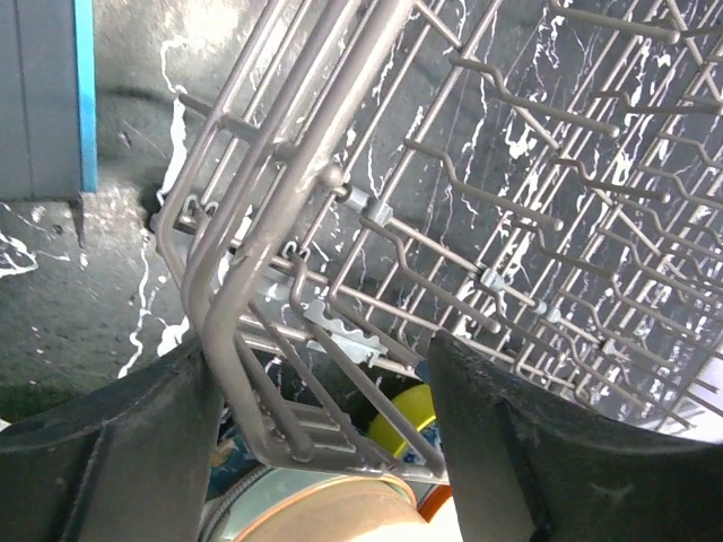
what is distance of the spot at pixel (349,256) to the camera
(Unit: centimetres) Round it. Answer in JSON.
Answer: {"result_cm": 29}
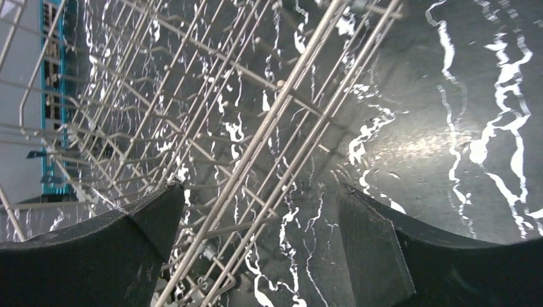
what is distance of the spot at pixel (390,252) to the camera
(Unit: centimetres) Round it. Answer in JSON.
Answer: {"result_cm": 8}
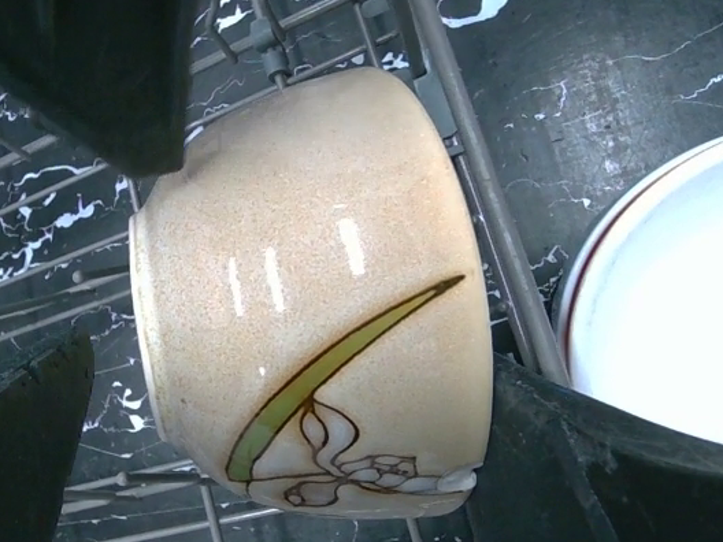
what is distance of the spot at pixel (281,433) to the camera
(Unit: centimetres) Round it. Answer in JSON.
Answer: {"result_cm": 11}
